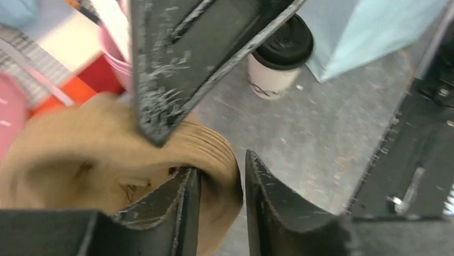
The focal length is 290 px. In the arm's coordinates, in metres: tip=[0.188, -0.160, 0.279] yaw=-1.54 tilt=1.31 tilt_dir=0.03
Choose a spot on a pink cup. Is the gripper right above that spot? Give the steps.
Pink cup: pixel (121, 68)
Where the gripper would land: (224, 219)
Offset right in the image ≈ -0.114 m
Offset up in the image ≈ 0.144 m
Image right, in the arm's axes = (cos(yaw), sin(yaw)) = (cos(-1.54), sin(-1.54)) = (0.031, -1.000)
Image up, in the arm's axes = (-sin(yaw), cos(yaw)) = (1.000, 0.031)
Move = offset right * image right + offset up * image up = -0.114 * (0.031, -1.000) + 0.144 * (1.000, 0.031) = (0.140, 0.118) m
Goal = tip + move = (0.188, -0.160) + (0.140, 0.118) = (0.328, -0.042) m
Length of the move = sqrt(0.140^2 + 0.118^2) = 0.183 m
Lined up (within 0.02 m)? 0.183 >= 0.02, so no
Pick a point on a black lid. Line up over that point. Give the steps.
Black lid: pixel (286, 49)
Where the gripper would land: (224, 219)
Offset right in the image ≈ 0.078 m
Offset up in the image ≈ 0.187 m
Image right, in the arm's axes = (cos(yaw), sin(yaw)) = (cos(-1.54), sin(-1.54)) = (0.031, -1.000)
Image up, in the arm's axes = (-sin(yaw), cos(yaw)) = (1.000, 0.031)
Move = offset right * image right + offset up * image up = 0.078 * (0.031, -1.000) + 0.187 * (1.000, 0.031) = (0.189, -0.072) m
Goal = tip + move = (0.188, -0.160) + (0.189, -0.072) = (0.377, -0.232) m
Length of the move = sqrt(0.189^2 + (-0.072)^2) = 0.202 m
Already lined up (within 0.02 m)? 0.202 >= 0.02, so no
